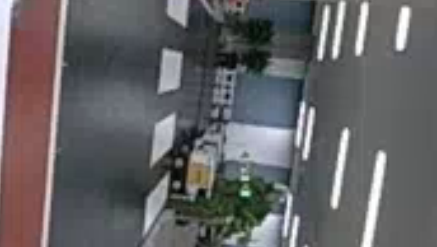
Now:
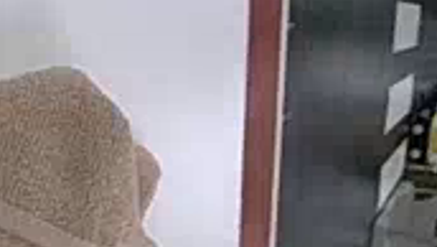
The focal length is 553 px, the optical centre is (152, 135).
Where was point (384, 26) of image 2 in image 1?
[151, 70]
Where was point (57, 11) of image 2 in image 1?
out of view
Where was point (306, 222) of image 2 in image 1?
out of view
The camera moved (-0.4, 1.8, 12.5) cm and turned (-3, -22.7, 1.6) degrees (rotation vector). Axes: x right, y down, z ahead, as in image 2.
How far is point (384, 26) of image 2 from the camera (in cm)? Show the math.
Match in image 1: (151, 70)
Lens distortion: small
With the camera's turn undone = (151, 70) rotated by (3, 22.7, -1.6) degrees = (381, 30)
Shift in y = 30 - 26 = 4 px, too small to triangulate
Depth by eye: about 564.5 cm
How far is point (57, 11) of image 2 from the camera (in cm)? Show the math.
Match in image 1: out of view, so can't triangulate
Depth by eye: about 31.6 cm
